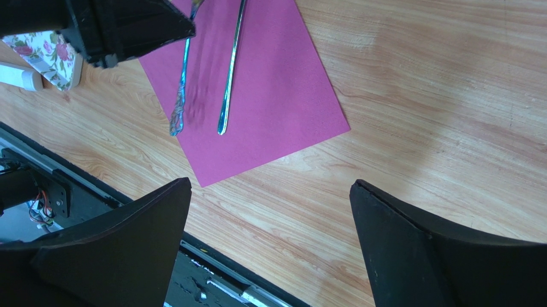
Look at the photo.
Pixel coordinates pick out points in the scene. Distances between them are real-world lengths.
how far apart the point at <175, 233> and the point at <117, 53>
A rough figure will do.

6 in

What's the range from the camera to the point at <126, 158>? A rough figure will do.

16 in

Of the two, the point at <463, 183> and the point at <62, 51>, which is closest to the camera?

the point at <463, 183>

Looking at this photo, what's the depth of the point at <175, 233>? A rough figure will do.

5 in

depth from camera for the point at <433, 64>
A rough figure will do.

8 in

